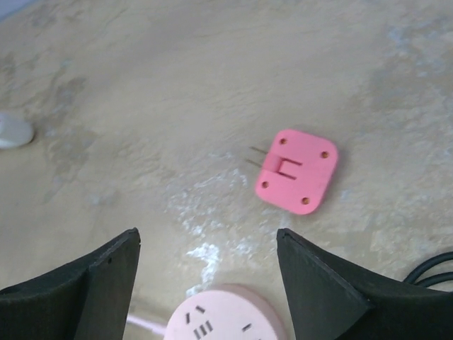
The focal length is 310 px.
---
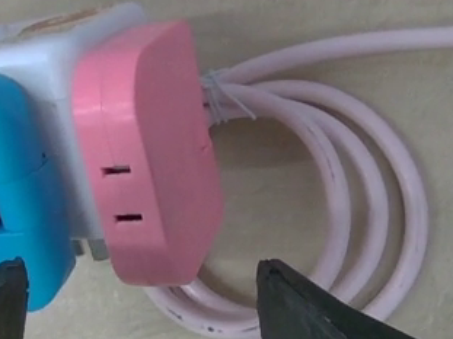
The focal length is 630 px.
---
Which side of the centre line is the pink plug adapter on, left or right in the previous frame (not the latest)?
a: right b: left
a
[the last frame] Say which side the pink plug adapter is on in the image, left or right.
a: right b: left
b
